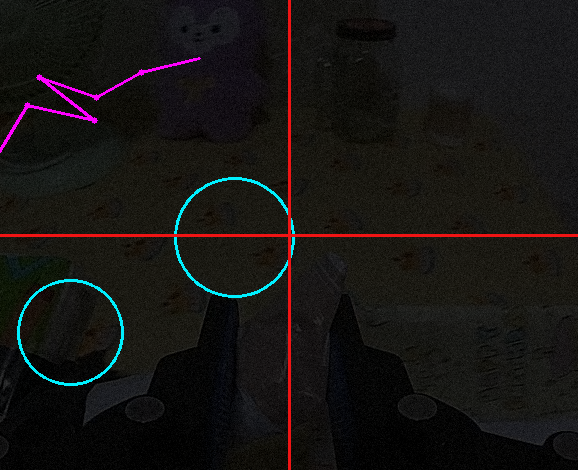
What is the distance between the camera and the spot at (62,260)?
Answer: I'd estimate 0.126 m.
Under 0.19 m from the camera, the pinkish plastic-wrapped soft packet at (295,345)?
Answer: Yep
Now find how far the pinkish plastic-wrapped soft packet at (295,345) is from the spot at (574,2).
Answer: Somewhere around 0.716 m.
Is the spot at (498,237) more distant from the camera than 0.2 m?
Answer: Yep
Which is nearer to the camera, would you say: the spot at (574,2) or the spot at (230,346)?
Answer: The spot at (230,346), it seems.
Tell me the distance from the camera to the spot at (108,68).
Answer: 0.676 m, roughly.
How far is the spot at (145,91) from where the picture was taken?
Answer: Somewhere near 0.697 m.
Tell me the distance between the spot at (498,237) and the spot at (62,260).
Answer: About 0.403 m apart.
